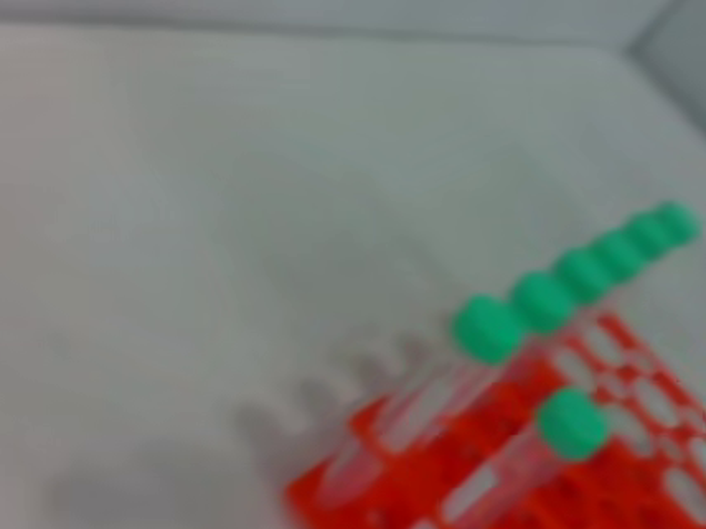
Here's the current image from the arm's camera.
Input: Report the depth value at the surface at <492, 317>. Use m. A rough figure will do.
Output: 0.30
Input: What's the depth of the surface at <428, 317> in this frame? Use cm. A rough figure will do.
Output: 50
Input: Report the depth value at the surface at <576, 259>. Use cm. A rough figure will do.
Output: 36
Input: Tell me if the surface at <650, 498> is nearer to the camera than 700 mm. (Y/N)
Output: Y.
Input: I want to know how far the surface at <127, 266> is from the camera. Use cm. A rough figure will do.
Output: 41
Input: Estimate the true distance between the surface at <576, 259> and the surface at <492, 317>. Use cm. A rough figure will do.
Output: 7
